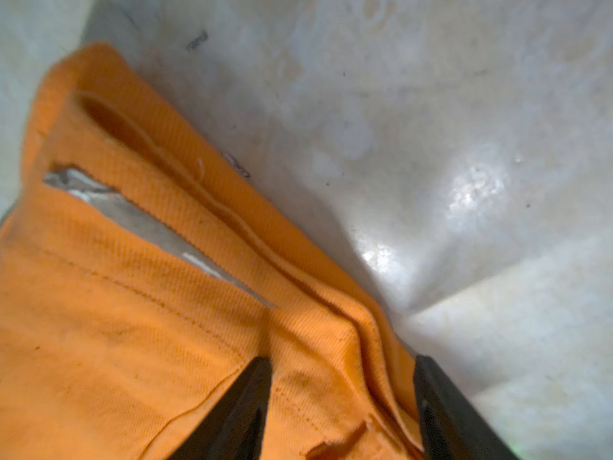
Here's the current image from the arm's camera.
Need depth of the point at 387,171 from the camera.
about 0.085 meters
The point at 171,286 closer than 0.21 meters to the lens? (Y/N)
Y
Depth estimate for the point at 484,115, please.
about 0.072 meters
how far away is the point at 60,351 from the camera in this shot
about 0.117 meters
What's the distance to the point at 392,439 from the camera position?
about 0.112 meters
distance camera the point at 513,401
about 0.121 meters
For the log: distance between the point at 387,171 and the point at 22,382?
about 0.179 meters
